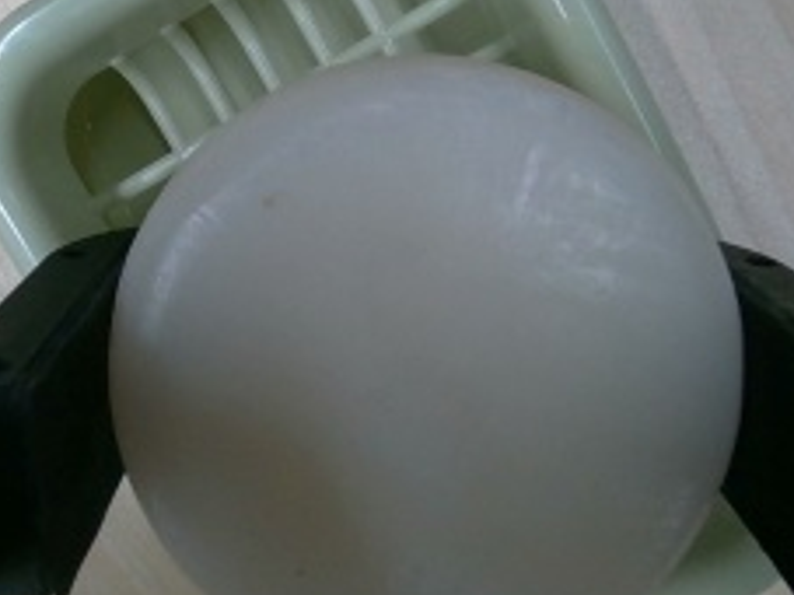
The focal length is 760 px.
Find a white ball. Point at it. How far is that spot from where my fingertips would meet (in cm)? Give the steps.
Where the fingertips would meet: pixel (387, 264), depth: about 11.2 cm
White ball: pixel (428, 323), depth: about 7.1 cm
Forward = object depth - fingertip depth = 7.1 - 11.2 = -4.1 cm
Right of the fingertips: about 0.1 cm
Down from the fingertips: about 0.3 cm
Distance = sqrt(forward^2 + right^2 + down^2) = sqrt((-4.1)^2 + 0.1^2 + 0.3^2) = 4.1 cm
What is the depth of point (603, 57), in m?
0.095
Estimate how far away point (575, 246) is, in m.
0.070
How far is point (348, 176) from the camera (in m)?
0.070
